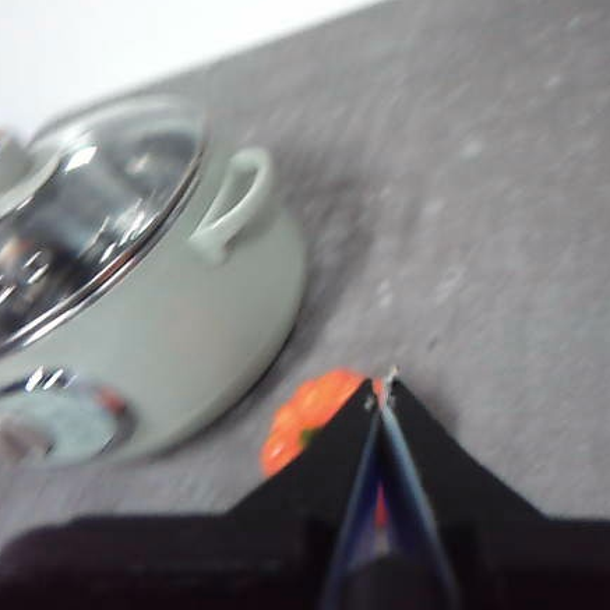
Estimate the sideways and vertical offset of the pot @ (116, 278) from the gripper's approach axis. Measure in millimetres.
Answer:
left: 134, down: 46
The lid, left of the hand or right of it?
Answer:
left
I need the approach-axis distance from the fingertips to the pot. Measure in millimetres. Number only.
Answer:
183
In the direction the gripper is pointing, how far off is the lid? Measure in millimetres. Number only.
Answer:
288
